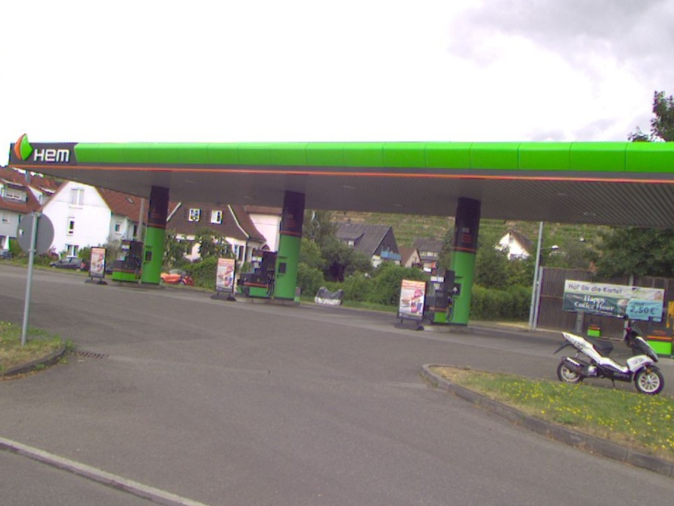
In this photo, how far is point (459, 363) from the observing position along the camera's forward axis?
14955mm

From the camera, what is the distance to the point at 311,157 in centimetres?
2473

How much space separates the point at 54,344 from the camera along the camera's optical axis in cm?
1106

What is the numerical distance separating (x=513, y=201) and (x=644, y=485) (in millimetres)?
19446

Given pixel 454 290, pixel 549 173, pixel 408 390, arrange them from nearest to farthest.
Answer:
1. pixel 408 390
2. pixel 549 173
3. pixel 454 290

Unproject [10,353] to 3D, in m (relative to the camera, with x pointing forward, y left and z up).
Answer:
(10.00, 4.47, -1.31)

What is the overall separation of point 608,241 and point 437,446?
36.9 m

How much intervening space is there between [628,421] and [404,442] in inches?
124

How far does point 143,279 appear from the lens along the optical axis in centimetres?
3384

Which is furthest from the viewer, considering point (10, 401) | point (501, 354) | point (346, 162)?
point (346, 162)

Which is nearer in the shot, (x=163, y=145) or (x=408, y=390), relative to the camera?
(x=408, y=390)

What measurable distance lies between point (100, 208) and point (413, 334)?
58.8 meters

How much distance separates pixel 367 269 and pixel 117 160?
1907 inches

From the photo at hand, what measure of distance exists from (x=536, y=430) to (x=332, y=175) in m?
16.2

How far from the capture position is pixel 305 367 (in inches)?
487

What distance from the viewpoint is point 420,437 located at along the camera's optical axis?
815 centimetres

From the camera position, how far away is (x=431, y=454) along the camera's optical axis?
7.43 metres

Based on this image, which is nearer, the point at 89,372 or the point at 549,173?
the point at 89,372

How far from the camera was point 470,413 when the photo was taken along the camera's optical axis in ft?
32.2

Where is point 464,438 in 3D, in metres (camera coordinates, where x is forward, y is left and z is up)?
(8.31, -1.43, -2.00)

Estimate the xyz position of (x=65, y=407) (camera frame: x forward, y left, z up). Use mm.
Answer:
(7781, 2891, -1574)

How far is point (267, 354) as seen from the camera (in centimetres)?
1347

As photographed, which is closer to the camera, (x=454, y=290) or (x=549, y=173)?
(x=549, y=173)
